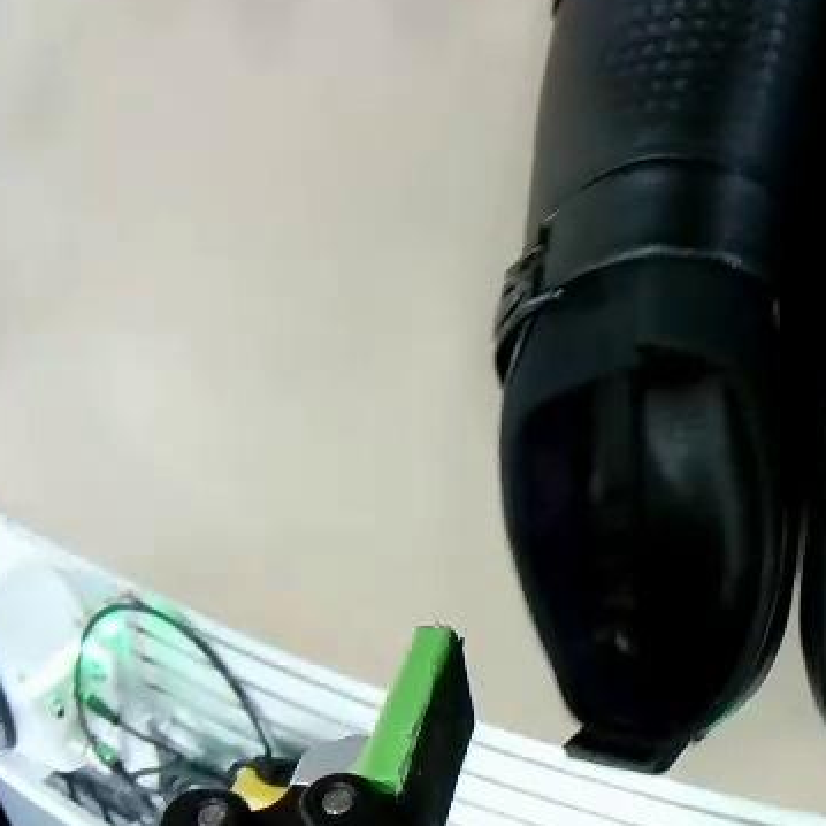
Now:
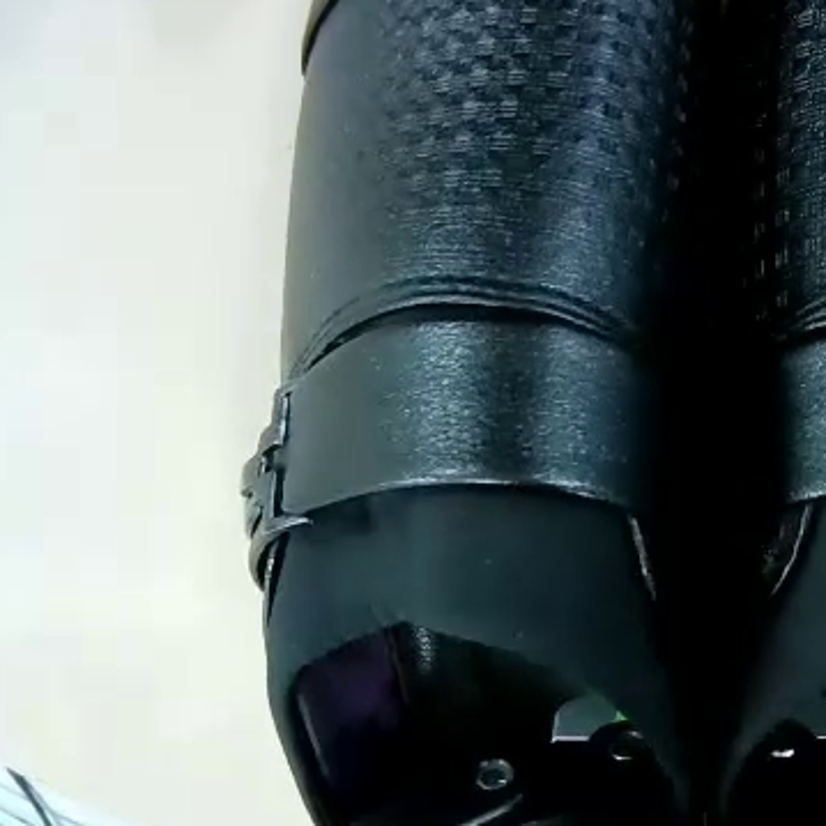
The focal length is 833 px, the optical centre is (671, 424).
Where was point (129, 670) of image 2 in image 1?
[375, 530]
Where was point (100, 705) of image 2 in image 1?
[344, 564]
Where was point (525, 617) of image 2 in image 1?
[691, 370]
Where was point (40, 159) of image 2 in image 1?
[312, 122]
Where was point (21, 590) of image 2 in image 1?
[283, 468]
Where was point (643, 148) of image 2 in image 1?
[771, 84]
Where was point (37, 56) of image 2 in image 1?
[304, 44]
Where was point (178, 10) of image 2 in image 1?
[423, 6]
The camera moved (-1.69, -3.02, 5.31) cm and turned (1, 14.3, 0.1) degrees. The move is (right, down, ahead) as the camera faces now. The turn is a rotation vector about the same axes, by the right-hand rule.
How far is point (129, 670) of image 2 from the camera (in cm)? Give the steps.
Match in image 1: (375, 530)
Lens distortion: too large to triangulate
Depth ≈ 20.9 cm
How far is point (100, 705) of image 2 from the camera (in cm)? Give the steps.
Match in image 1: (344, 564)
Lens distortion: too large to triangulate
Depth ≈ 21.3 cm
